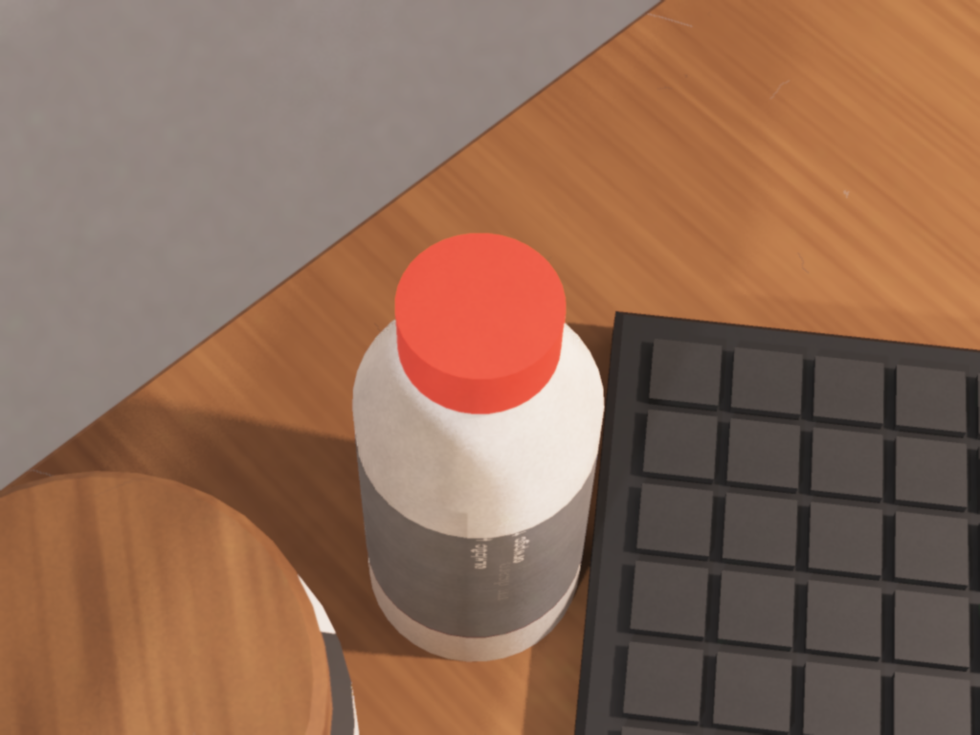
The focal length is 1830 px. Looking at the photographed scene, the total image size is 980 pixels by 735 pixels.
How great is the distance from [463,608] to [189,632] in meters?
0.118

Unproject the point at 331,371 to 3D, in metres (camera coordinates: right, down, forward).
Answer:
(-0.038, 0.001, 0.444)

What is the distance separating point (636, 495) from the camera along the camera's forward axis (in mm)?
414

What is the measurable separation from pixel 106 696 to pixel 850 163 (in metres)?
0.278

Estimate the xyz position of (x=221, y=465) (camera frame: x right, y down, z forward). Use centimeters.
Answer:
(-6.3, 2.3, 43.1)

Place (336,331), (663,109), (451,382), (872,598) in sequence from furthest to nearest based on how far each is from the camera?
(663,109)
(336,331)
(872,598)
(451,382)

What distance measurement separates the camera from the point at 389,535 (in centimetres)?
36.7

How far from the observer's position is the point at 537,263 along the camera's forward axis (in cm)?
32.5

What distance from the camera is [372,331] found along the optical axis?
450 mm

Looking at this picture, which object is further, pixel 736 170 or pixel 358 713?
pixel 736 170

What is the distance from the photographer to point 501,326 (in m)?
0.319

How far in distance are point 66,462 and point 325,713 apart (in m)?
0.182

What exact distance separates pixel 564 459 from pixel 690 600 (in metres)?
0.073

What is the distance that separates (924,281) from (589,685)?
5.62 inches

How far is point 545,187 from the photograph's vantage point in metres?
0.472

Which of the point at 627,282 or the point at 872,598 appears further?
the point at 627,282

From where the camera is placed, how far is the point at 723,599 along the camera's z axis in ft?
1.308

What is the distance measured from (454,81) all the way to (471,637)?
100.5 cm

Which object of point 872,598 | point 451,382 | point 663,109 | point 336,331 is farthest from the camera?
point 663,109

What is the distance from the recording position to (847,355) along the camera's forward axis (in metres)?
0.433

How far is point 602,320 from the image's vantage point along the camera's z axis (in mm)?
453

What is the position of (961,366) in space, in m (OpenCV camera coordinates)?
(0.111, 0.000, 0.432)

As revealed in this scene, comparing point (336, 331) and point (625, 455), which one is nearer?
point (625, 455)
